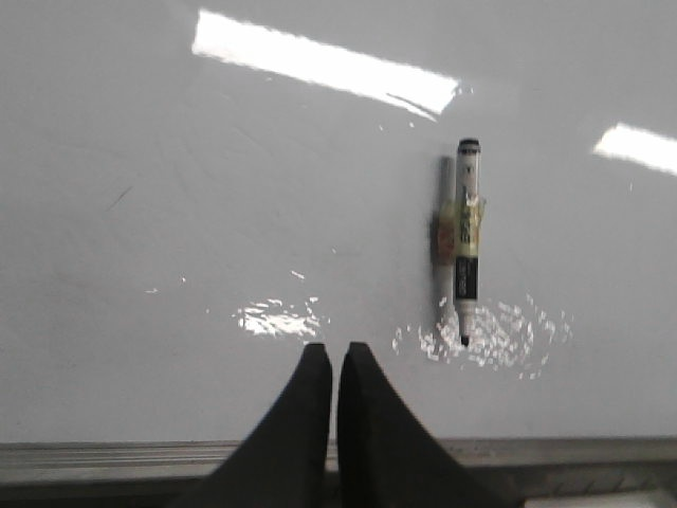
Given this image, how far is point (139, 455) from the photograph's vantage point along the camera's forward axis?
10.82 inches

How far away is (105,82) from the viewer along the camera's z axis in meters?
0.281

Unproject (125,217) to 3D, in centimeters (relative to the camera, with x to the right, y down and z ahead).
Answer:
(-11.4, -0.8, 28.0)

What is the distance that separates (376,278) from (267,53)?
0.504 ft

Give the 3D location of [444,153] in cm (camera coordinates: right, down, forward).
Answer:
(7.2, -5.4, 35.7)

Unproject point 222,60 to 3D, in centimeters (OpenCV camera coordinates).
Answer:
(-6.8, -10.0, 30.6)

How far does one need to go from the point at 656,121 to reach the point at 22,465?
488 millimetres

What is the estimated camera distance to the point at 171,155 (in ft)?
0.954

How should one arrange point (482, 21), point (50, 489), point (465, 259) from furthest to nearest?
point (482, 21)
point (465, 259)
point (50, 489)

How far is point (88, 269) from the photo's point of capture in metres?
0.271

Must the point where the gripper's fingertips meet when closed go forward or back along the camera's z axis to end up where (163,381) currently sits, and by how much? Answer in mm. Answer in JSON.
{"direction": "forward", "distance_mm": 165}

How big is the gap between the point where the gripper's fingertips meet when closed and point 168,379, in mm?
195

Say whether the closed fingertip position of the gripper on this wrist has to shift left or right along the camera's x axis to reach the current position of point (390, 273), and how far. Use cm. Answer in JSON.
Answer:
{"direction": "right", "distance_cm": 3.4}

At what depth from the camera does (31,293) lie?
262mm

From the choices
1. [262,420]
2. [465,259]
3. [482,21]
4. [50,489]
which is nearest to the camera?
[262,420]

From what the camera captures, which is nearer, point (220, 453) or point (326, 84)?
point (220, 453)

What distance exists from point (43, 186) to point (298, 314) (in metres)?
0.151

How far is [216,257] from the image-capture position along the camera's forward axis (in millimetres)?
296

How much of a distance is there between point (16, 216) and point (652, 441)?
0.450 metres

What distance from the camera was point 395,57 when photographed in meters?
0.348

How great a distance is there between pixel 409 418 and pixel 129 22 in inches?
11.06

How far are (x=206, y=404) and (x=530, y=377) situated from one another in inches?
8.64

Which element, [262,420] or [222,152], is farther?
[222,152]

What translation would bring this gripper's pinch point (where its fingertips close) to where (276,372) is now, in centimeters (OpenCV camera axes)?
(-3.6, 4.8, 18.8)

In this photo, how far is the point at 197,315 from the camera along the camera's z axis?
0.951ft

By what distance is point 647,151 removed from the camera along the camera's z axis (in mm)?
419
